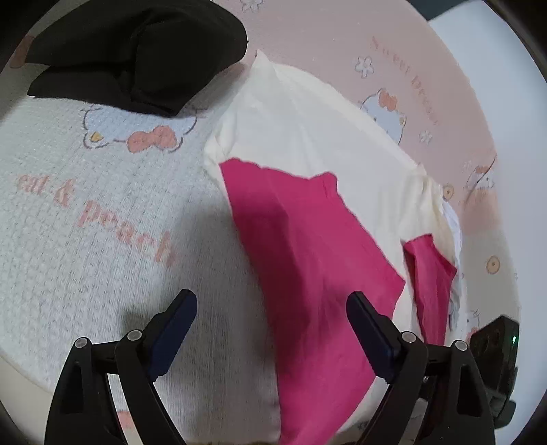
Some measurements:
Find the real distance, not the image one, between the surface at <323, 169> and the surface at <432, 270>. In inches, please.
12.1
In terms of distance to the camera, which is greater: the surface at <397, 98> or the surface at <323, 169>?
surface at <397, 98>
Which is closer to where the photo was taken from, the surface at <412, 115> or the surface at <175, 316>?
surface at <175, 316>
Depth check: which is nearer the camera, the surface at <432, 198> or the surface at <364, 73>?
surface at <364, 73>
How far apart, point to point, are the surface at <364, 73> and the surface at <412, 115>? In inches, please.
7.1
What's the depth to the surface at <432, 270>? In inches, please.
12.7
